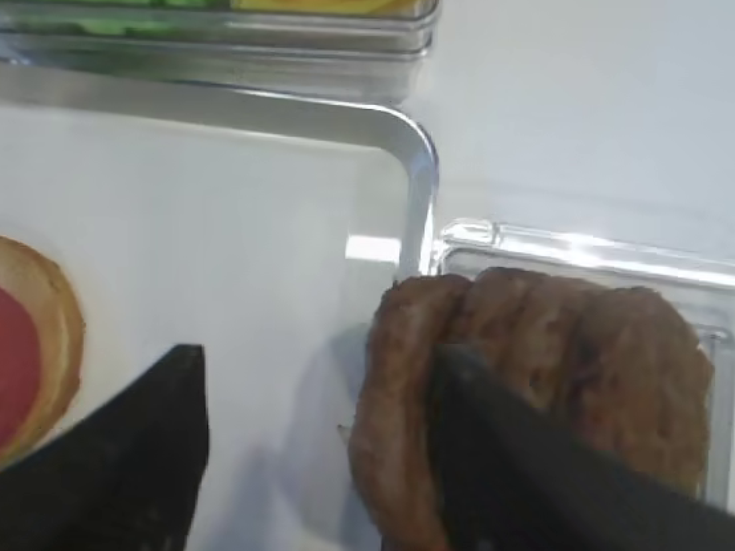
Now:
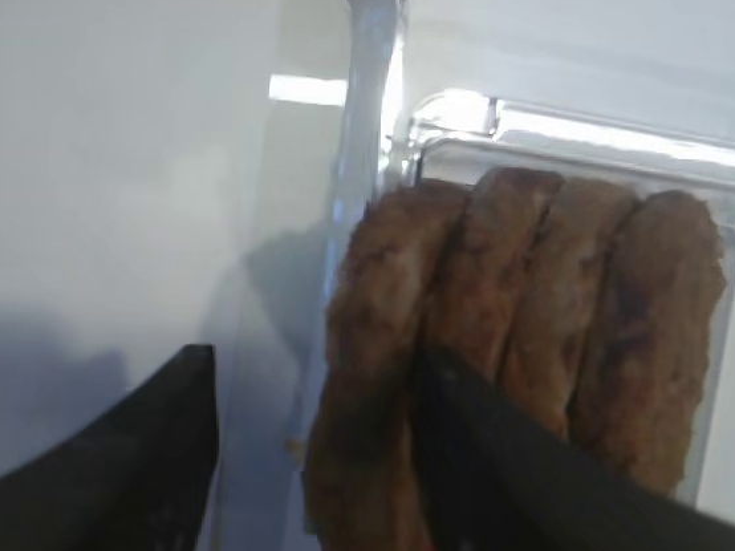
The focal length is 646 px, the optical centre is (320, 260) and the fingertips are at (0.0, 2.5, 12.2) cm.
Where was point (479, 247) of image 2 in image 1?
[472, 312]
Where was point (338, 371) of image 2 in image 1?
[371, 374]
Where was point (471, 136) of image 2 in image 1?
[480, 247]
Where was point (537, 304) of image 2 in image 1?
[515, 349]
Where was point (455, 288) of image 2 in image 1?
[454, 337]
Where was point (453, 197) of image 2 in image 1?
[458, 280]
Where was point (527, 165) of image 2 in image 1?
[521, 266]
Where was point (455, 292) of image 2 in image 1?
[453, 339]
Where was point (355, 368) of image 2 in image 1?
[382, 372]
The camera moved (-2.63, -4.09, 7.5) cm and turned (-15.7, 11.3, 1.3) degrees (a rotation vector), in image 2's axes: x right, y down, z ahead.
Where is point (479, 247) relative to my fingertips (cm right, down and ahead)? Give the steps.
Same point in image 1: (472, 312)
Lens distortion: small
Without the rotation = (472, 312) rotated by (15.7, -11.3, -1.3) degrees = (342, 132)
Disparity in x = 342 - 479 = -137 px
Pixels from centre = 342 - 320 = 22 px
Depth = (focal length * move right - pixels from centre * move ahead) / disparity = (646 * (-2.63) - 22 * 7.5) / (-137) = (-1698.98 - 165) / (-137) = -1863.98 / (-137) = 13.6 cm
Right of the camera = (x - centre x) * depth / focal length = (479 - 320) * 13.6 / 646 = 3.3 cm
Down from the camera = (y - centre y) * depth / focal length = (247 - 260) * 13.6 / 646 = -0.3 cm
From the fingertips = (right, down, depth) - fingertips = (3.3, -0.3, 13.6) - (0.0, 2.5, 12.2) = (3.3, -2.8, 1.4) cm
Between the fingers? no
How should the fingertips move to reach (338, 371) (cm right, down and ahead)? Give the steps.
Same point in image 1: (371, 374)
Lens distortion: small
Without the rotation = (371, 374) rotated by (15.7, -11.3, -1.3) degrees = (243, 195)
Disparity in y = 195 - 371 = -176 px
Pixels from centre = 195 - 260 = -65 px
Depth = (focal length * move down - pixels from centre * move ahead) / disparity = (646 * (-4.09) - (-65) * 7.5) / (-176) = (-2642.14 - (-487.5)) / (-176) = -2154.64 / (-176) = 12.2 cm
Right of the camera = (x - centre x) * depth / focal length = (338 - 320) * 12.2 / 646 = 0.3 cm
Down from the camera = (y - centre y) * depth / focal length = (371 - 260) * 12.2 / 646 = 2.1 cm
From the fingertips = (right, down, depth) - fingertips = (0.3, 2.1, 12.2) - (0.0, 2.5, 12.2) = (0.3, -0.4, 0.0) cm
Between the fingers? yes
